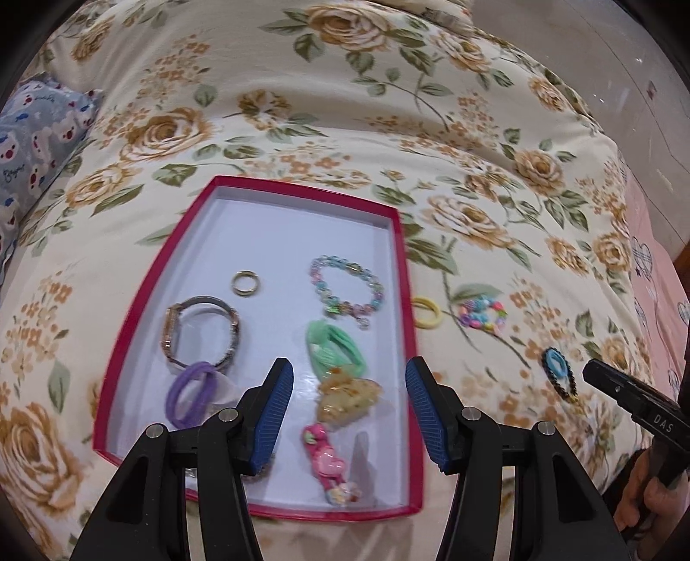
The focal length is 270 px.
The image puts the point at column 349, row 513 at a depth of 12.4 centimetres.
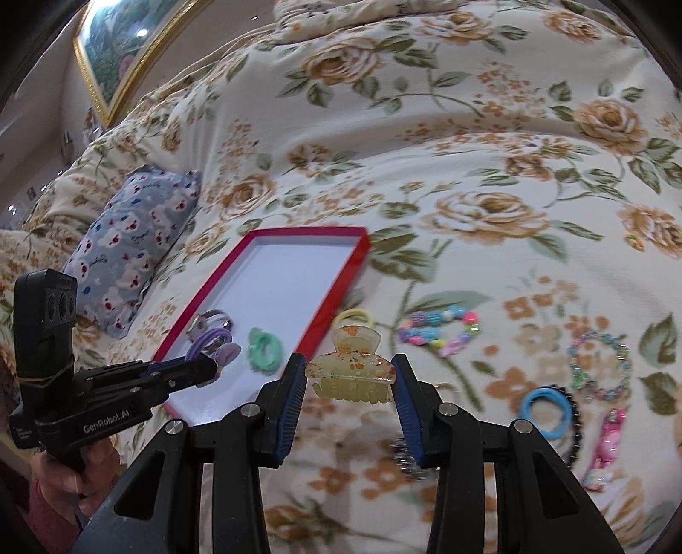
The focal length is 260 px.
The image puts the point at column 497, row 129 at a depth of 37.2 centimetres.
